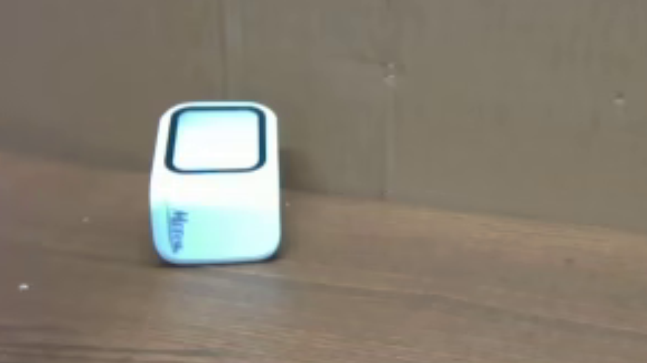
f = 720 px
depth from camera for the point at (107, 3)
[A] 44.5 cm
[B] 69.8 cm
B
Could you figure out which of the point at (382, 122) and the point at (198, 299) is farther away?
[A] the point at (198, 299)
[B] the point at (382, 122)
B
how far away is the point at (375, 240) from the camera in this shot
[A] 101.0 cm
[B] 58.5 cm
B
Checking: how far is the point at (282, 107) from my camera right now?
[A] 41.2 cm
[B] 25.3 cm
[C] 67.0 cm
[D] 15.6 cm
C
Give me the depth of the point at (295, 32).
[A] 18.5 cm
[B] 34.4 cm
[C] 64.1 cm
C
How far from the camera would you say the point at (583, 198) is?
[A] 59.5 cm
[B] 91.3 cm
A
